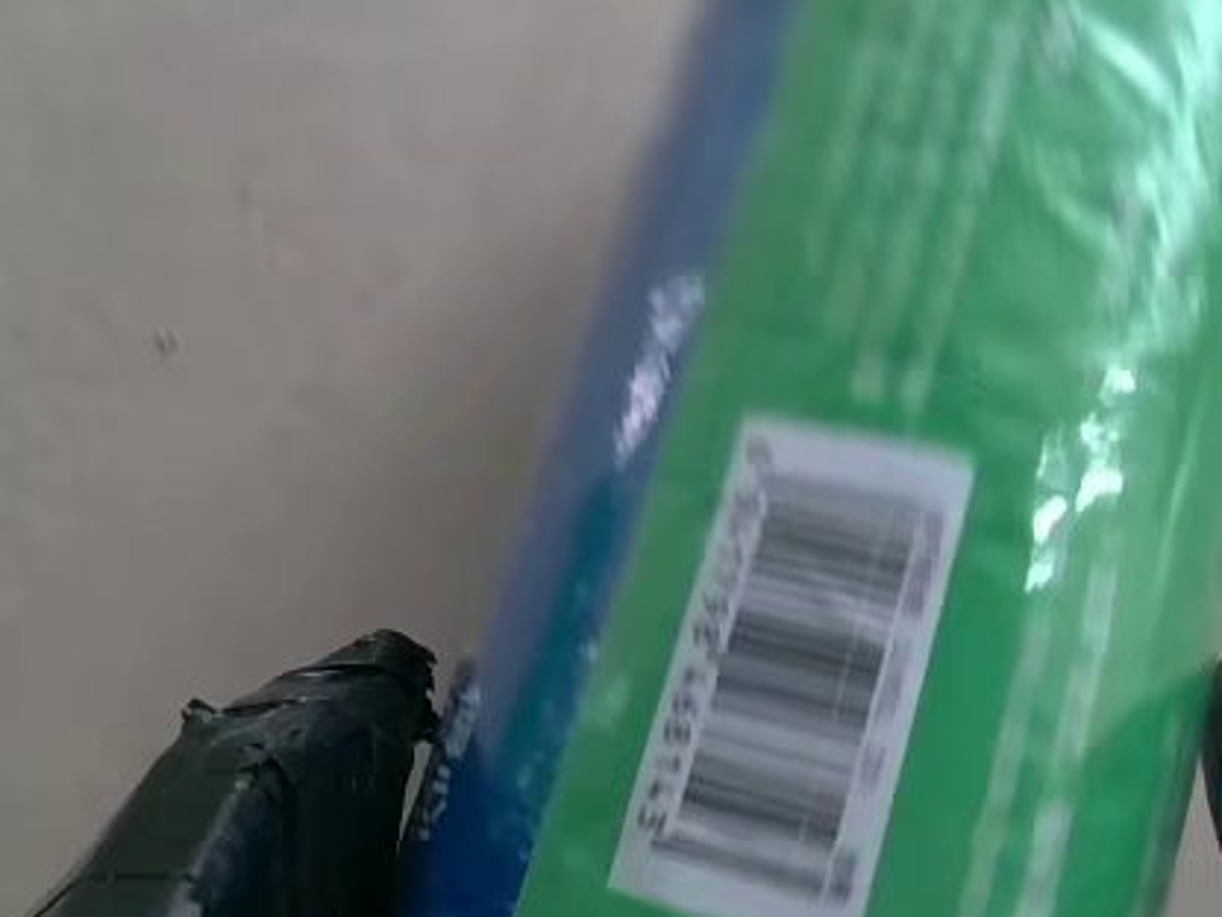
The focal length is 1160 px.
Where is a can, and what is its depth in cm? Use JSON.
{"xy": [885, 580], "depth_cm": 6.9}
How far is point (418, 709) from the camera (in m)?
0.09
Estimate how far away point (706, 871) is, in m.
0.07
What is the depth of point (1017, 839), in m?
0.07
